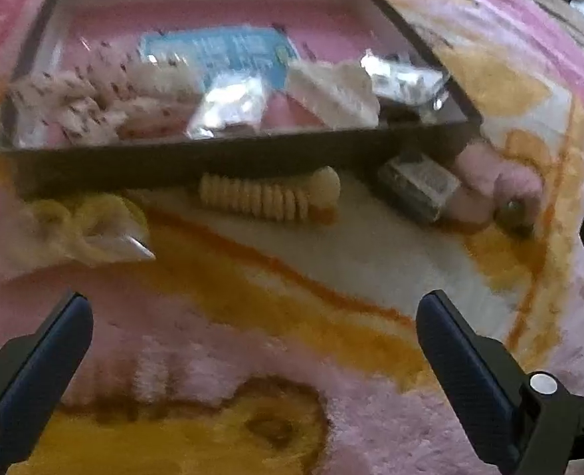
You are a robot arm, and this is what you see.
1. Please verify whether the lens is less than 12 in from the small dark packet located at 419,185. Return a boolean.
true
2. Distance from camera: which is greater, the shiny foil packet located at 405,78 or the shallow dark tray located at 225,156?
shiny foil packet
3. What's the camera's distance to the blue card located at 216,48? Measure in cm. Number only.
28.5
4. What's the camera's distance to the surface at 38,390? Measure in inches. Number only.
2.9
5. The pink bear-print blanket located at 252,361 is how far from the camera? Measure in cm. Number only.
17.1
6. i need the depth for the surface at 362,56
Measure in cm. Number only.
32.2
